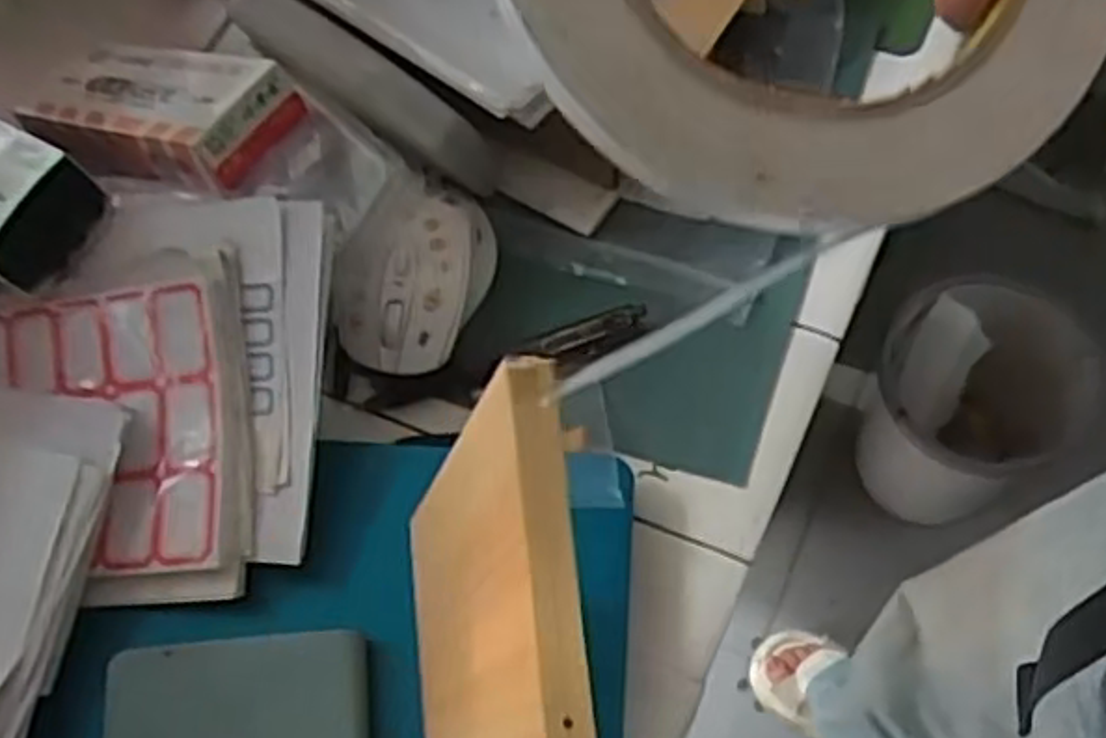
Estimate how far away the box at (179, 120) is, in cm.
50.4
